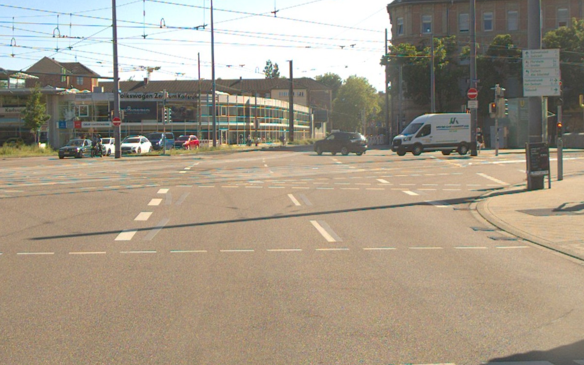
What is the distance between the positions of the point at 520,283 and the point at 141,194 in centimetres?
1287

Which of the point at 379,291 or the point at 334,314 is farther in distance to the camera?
the point at 379,291

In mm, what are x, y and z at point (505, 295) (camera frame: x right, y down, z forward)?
(2123, 1069, 8117)

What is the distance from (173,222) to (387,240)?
4342 mm

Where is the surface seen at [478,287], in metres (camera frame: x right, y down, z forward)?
(1.95, 1.04, 8.55)

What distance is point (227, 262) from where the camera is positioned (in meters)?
10.0

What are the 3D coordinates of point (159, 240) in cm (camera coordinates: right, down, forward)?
(-205, 85, 1212)

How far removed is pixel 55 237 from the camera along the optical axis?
1237 centimetres

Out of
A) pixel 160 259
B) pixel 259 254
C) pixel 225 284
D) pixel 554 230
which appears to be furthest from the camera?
pixel 554 230

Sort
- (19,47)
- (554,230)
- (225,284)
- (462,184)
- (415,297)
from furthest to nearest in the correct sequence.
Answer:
(19,47) > (462,184) > (554,230) > (225,284) > (415,297)

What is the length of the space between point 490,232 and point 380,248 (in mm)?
3227

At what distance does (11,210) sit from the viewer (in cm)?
1641

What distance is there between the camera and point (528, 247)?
1190 cm

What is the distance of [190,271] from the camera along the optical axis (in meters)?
9.28

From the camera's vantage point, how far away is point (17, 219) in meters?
14.7

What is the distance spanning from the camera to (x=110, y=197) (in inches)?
767

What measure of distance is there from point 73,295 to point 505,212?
11.4 meters

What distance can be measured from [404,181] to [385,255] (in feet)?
49.8

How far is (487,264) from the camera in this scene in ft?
33.6

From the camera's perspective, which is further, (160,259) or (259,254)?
(259,254)

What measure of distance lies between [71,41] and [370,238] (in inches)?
1065

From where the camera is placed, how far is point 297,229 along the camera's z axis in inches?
540

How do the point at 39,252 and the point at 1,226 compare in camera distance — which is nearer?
the point at 39,252
